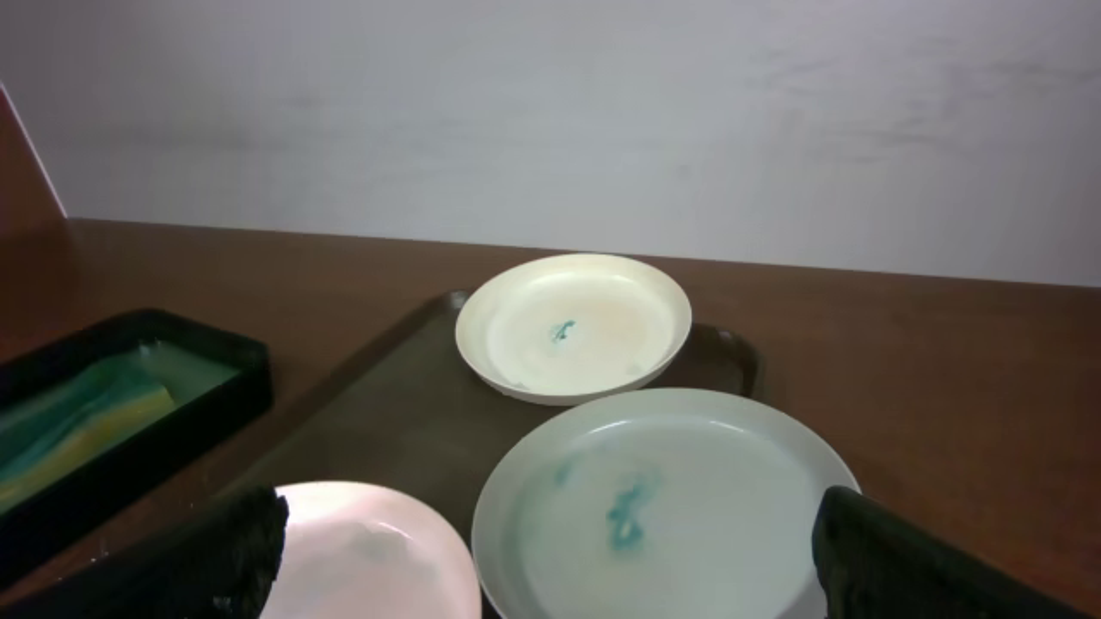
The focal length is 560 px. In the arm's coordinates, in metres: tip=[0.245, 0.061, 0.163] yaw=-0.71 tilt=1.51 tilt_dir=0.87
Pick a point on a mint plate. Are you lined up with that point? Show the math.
Mint plate: at (668, 502)
Spot straight below the gripper: below the image
Gap right in the image ≈ 0.057 m
Gap up in the image ≈ 0.157 m
Image right, in the arm's axes = (cos(yaw), sin(yaw)) = (cos(-0.71), sin(-0.71)) = (0.758, -0.652)
Image up, in the arm's axes = (-sin(yaw), cos(yaw)) = (0.652, 0.758)
Move = gap right * image right + gap up * image up = 0.057 * (0.758, -0.652) + 0.157 * (0.652, 0.758) = (0.146, 0.082) m
Goal = tip + move = (0.245, 0.061) + (0.146, 0.082) = (0.391, 0.143) m
Distance to move = sqrt(0.146^2 + 0.082^2) = 0.167 m
Lined up (within 0.02 m)? 0.167 >= 0.02, so no
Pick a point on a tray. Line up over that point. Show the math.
Tray: at (344, 423)
Spot straight below the gripper: below the image
Gap right in the image ≈ -0.154 m
Gap up in the image ≈ 0.239 m
Image right, in the arm's axes = (cos(yaw), sin(yaw)) = (cos(-0.71), sin(-0.71)) = (0.758, -0.652)
Image up, in the arm's axes = (-sin(yaw), cos(yaw)) = (0.652, 0.758)
Move = gap right * image right + gap up * image up = -0.154 * (0.758, -0.652) + 0.239 * (0.652, 0.758) = (0.039, 0.282) m
Goal = tip + move = (0.245, 0.061) + (0.039, 0.282) = (0.284, 0.343) m
Distance to move = sqrt(0.039^2 + 0.282^2) = 0.285 m
Lined up to begin with (within 0.02 m)? 0.285 >= 0.02, so no
